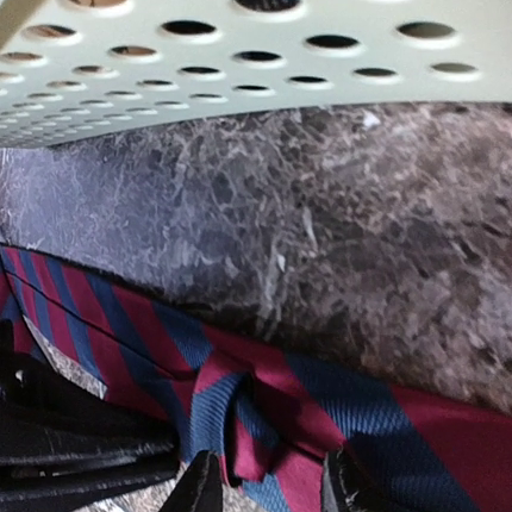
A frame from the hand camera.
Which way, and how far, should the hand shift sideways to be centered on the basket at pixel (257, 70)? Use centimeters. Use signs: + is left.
+0.3
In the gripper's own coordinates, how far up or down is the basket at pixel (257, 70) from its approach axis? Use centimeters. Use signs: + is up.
+8.9
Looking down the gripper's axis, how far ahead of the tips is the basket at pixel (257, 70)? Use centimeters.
1.8
